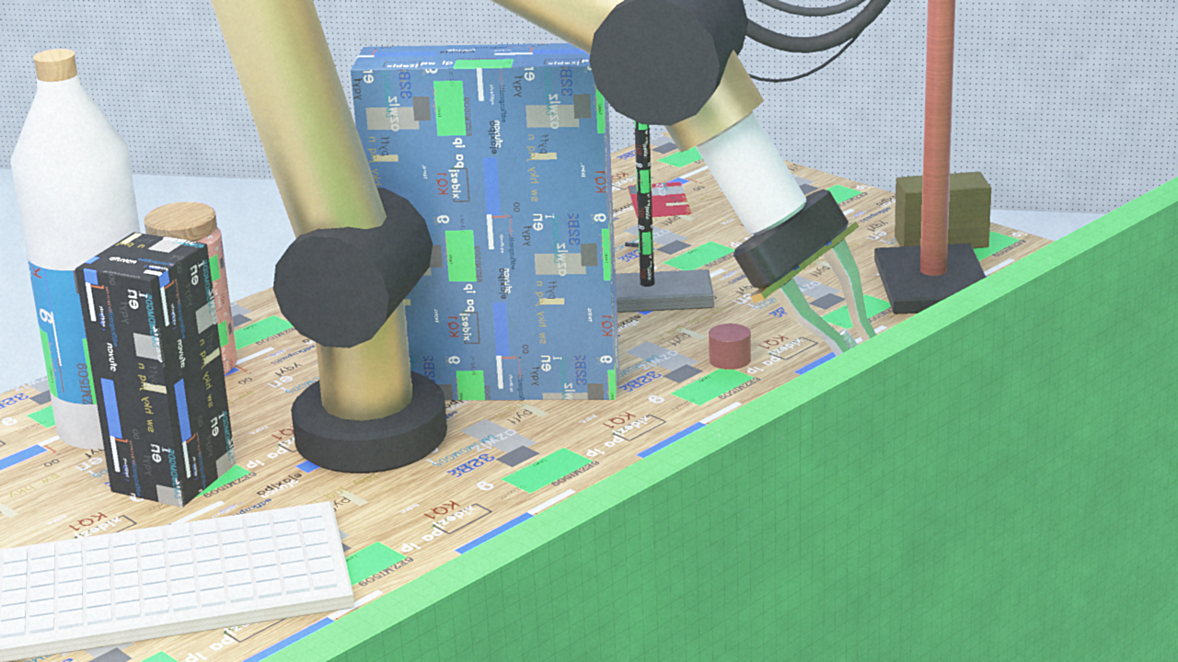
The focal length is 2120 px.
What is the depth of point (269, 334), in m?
1.853
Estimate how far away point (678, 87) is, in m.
1.450
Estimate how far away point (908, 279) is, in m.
1.864
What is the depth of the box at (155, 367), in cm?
158.6
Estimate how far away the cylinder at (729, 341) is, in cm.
179.0
